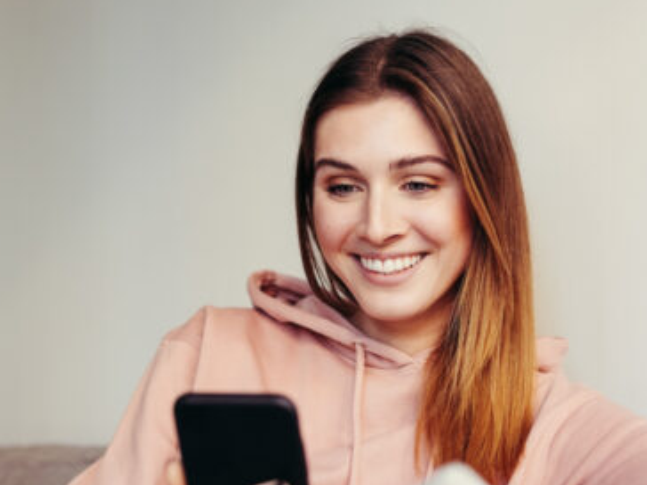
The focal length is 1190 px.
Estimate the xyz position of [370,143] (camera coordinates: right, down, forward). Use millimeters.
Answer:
(44, -94, 1126)

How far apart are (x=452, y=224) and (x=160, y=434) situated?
339 mm

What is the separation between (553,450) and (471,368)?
0.11 meters

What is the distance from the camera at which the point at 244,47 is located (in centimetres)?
181

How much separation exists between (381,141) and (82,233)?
45.1 inches

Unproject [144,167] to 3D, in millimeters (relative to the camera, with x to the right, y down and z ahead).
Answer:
(-302, -126, 2007)

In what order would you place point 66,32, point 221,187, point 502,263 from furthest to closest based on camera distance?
point 66,32 > point 221,187 > point 502,263

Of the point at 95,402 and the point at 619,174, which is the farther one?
the point at 95,402

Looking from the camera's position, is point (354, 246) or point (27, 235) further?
point (27, 235)

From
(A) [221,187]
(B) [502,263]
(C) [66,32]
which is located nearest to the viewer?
(B) [502,263]

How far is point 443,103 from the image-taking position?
1.12 meters

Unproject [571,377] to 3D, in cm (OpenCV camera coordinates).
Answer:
(28, 15, 133)

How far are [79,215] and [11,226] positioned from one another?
285mm

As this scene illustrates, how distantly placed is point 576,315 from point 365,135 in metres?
0.36

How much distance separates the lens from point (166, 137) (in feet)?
6.44

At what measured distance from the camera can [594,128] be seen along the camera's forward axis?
1.32 meters

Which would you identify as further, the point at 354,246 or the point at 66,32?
the point at 66,32

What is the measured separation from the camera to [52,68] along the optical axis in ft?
7.47

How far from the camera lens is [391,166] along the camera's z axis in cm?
113

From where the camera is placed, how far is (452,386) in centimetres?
110

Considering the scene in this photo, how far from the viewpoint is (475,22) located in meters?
1.46

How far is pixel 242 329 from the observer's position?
1.21 meters

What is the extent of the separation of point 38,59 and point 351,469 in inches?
57.8
